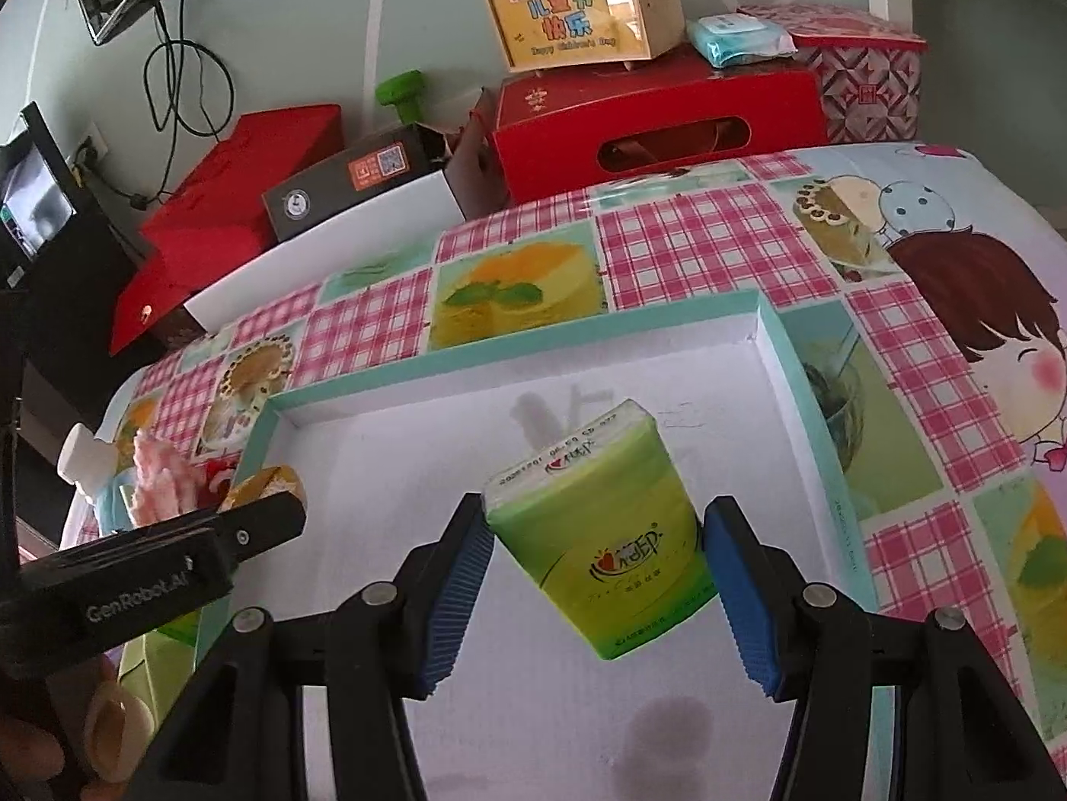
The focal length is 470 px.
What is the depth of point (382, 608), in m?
0.069
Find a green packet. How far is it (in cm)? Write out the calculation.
Position in the image: (595, 515)
Edges: (534, 580), (686, 492)
Size in pixels = √((686 - 534)² + (580 - 492)²) = 176 px
True size ≈ 4.3 cm
Distance from the camera = focal length × true size / size in pixels = 470 × 4.3 / 176 = 11.5 cm
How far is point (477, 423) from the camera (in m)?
0.225
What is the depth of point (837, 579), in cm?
13.7
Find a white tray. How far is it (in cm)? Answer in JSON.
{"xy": [540, 735], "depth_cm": 13.0}
